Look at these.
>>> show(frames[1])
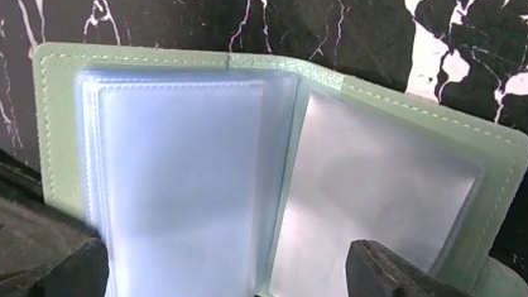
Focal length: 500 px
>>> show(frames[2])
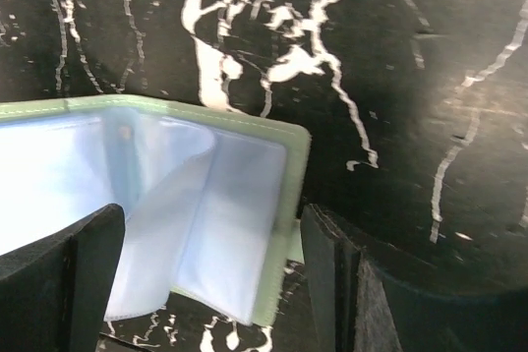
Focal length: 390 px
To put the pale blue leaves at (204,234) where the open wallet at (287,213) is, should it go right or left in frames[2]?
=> right
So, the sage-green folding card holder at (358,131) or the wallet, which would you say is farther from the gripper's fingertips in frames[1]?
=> the sage-green folding card holder
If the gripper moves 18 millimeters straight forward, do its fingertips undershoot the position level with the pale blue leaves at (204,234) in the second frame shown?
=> no
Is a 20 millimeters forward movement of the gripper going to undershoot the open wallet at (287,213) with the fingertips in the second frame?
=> no
